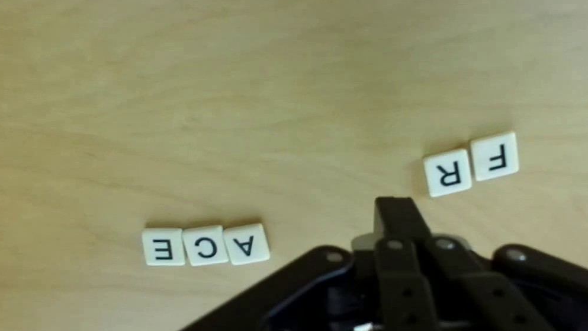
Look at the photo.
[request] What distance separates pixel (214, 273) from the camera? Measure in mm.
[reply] 219 mm
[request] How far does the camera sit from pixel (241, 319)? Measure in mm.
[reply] 95 mm
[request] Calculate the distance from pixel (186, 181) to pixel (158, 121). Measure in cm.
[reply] 3.0 cm
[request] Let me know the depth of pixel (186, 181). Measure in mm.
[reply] 201 mm
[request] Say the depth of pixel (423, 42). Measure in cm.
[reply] 17.2 cm
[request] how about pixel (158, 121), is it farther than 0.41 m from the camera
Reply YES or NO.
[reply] NO
